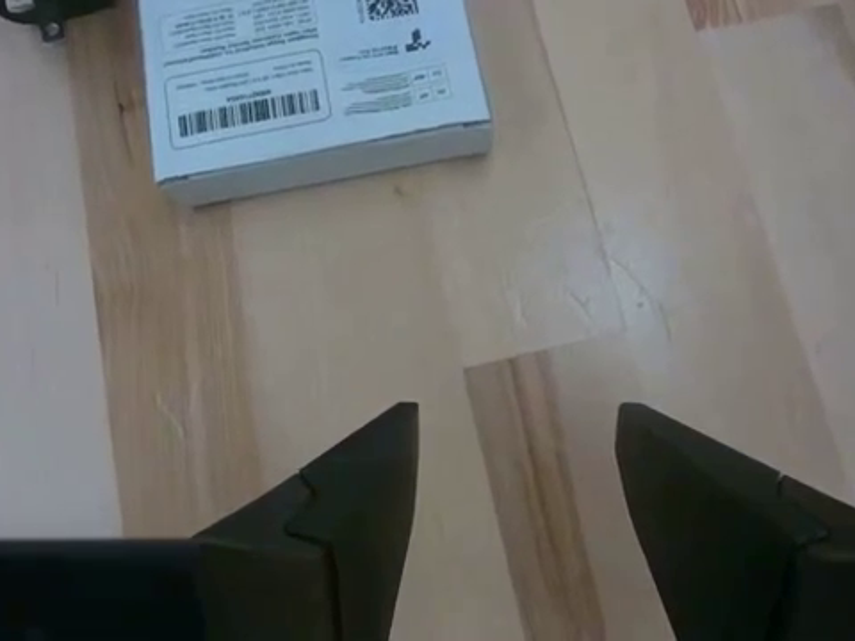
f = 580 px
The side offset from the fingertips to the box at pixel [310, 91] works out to 5.0 cm left.
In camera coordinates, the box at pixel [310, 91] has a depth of 14.5 cm.
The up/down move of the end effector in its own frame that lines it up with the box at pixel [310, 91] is 6.0 cm up.
